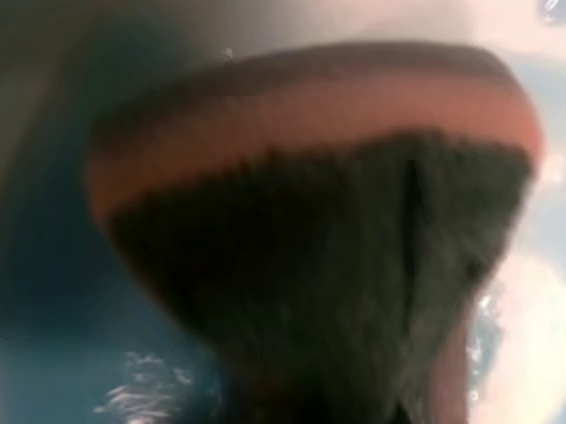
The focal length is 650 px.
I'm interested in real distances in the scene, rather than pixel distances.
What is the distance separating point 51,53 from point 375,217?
0.158ft

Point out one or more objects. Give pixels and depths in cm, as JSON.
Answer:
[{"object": "sponge", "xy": [309, 183], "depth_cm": 9.2}]

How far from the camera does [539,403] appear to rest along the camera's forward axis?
0.383 feet

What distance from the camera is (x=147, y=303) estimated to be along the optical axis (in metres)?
0.100

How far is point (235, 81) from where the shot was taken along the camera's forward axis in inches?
3.51

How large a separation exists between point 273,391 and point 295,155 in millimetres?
34

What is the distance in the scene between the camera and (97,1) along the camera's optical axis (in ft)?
0.277

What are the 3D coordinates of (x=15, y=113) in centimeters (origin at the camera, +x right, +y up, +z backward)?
(-3.5, 1.3, -8.9)

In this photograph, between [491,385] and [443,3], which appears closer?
[443,3]

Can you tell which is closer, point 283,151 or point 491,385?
point 283,151

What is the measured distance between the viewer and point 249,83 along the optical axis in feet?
0.293

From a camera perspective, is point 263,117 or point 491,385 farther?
point 491,385

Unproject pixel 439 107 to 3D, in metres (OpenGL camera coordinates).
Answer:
(0.022, 0.015, -0.091)

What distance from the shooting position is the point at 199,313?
9.8 centimetres

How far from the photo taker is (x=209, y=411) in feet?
0.346

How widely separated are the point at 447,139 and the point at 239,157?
0.098ft

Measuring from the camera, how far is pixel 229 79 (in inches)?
3.51

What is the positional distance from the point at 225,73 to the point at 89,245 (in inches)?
1.25
